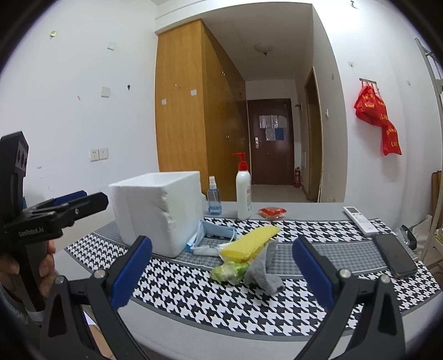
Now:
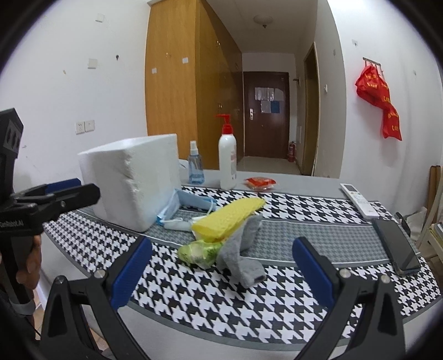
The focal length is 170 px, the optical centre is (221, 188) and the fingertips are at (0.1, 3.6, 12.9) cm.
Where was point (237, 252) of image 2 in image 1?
[264, 267]
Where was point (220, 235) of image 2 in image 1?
[248, 256]
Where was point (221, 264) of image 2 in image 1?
[249, 279]
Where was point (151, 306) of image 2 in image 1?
[192, 317]
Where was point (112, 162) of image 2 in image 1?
[149, 197]
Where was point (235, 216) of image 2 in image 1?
[258, 241]
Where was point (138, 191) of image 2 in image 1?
[172, 222]
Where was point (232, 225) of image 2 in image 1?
[256, 248]
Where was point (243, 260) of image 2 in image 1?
[266, 275]
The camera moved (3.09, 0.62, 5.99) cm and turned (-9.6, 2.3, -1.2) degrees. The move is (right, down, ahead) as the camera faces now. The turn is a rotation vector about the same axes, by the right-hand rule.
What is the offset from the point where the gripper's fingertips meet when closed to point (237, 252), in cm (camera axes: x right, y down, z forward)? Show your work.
In image 1: (264, 267)
Lens distortion: too large to triangulate
Depth ≈ 16.9 cm
Right of the camera ≈ 1.7 cm
Down from the camera ≈ 6.7 cm
From the fingertips = (right, down, depth) - fingertips = (1.7, 6.7, 16.9) - (0.1, 3.6, 12.9) = (1.6, 3.1, 4.0) cm
Would closing now pinch that exact spot? no
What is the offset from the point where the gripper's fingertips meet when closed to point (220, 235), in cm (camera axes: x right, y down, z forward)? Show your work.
In image 1: (248, 256)
Lens distortion: too large to triangulate
Depth ≈ 21.3 cm
Right of the camera = (x - centre x) · depth / focal length = (220 - 221) · 21.3 / 170 = -0.1 cm
Down from the camera = (y - centre y) · depth / focal length = (235 - 188) · 21.3 / 170 = 5.9 cm
From the fingertips = (right, down, depth) - fingertips = (-0.1, 5.9, 21.3) - (0.1, 3.6, 12.9) = (-0.2, 2.3, 8.4) cm
Would closing now pinch that exact spot? no
